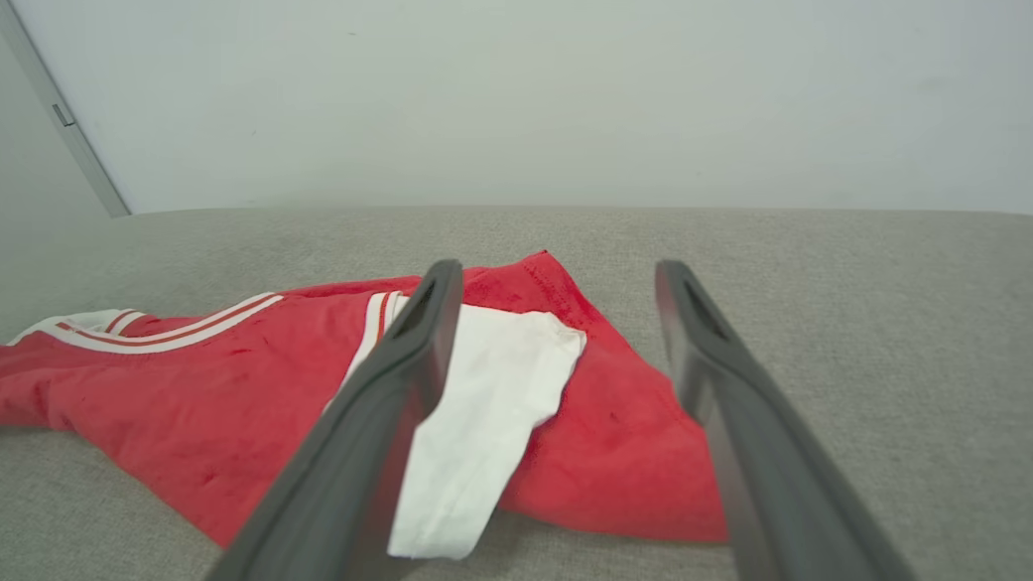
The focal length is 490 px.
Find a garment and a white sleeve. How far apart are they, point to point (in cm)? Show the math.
Garment: at (193, 396), depth ≈ 24.2 cm
White sleeve: at (516, 349), depth ≈ 24.5 cm
Gap across the image ≈ 16.6 cm
Depth gap = 24.5 - 24.2 = 0.3 cm
Total distance = √(gap across the image² + depth gap²) = √(16.6² + 0.3²) = 16.6 cm
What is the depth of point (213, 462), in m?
0.216
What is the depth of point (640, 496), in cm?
18.2
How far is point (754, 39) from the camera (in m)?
0.507
